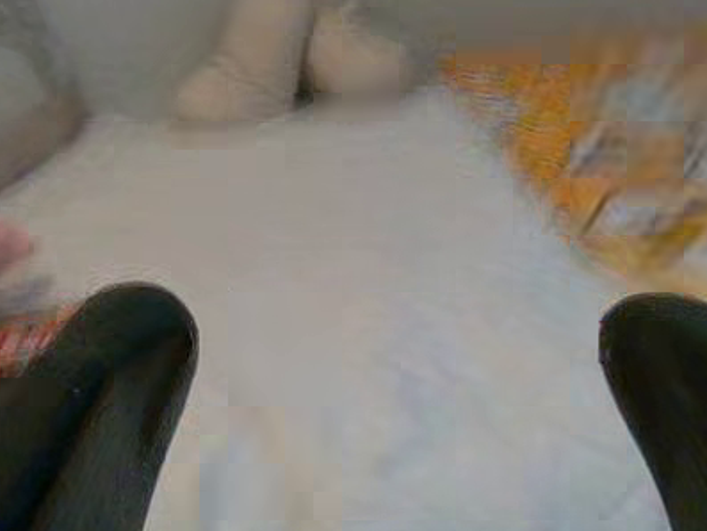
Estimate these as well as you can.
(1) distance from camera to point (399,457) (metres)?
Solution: 0.485 metres
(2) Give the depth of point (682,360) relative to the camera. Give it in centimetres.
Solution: 8.5 centimetres
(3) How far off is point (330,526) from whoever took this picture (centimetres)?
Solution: 44.8 centimetres
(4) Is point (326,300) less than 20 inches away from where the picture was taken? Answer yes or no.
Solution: No
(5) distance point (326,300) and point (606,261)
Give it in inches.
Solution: 10.3 inches
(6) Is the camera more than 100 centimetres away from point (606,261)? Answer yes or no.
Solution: No
